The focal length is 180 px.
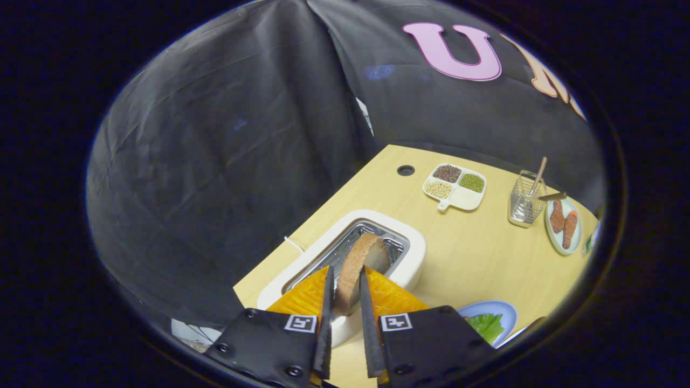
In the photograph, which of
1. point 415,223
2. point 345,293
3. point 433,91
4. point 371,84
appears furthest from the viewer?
point 371,84

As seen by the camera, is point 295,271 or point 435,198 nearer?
point 295,271

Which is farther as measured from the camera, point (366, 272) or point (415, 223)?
point (415, 223)

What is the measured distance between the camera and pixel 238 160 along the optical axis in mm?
458

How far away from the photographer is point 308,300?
0.289 feet

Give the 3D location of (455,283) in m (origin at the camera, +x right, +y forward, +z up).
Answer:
(0.190, 0.244, -0.172)

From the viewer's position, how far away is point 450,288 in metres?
0.24

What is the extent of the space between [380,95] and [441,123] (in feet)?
0.85

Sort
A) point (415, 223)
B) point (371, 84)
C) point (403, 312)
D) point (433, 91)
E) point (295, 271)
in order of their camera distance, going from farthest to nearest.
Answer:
point (371, 84) > point (433, 91) > point (415, 223) > point (295, 271) > point (403, 312)

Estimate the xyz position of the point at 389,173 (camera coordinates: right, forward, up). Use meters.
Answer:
(0.118, 0.514, 0.093)

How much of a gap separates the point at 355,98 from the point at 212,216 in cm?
74.8

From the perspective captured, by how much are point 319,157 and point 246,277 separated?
1.753 feet

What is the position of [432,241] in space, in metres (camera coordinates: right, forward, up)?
(0.167, 0.324, -0.094)

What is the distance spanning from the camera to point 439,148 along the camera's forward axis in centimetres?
58.6

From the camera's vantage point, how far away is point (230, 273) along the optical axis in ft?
1.84

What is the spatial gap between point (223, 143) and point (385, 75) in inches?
23.90

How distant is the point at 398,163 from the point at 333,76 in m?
0.47

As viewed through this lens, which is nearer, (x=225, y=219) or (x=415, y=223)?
(x=415, y=223)

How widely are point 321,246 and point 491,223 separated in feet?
1.20

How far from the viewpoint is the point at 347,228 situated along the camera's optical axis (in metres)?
0.20

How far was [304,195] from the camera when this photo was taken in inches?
26.50

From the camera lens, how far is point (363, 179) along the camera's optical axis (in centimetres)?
52.5

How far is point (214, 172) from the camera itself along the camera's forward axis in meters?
0.42
